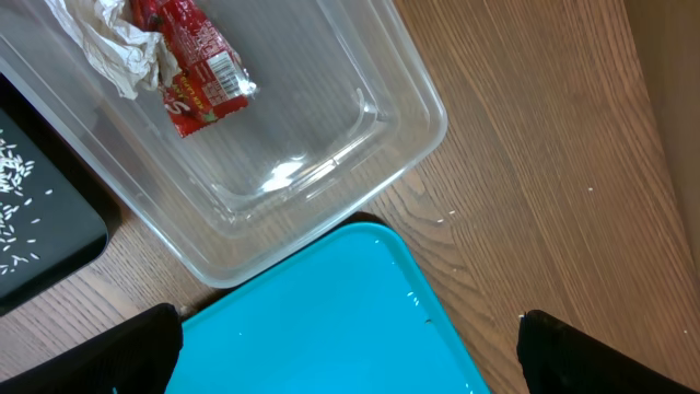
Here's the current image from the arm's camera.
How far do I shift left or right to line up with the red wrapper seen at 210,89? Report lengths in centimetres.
Something like 10.3cm left.

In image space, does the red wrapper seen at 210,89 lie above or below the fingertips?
The red wrapper seen at 210,89 appears above the fingertips in the photo.

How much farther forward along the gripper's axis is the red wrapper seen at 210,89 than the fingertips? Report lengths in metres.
Approx. 0.199m.

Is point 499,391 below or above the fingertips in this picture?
In the picture, point 499,391 is below the fingertips.

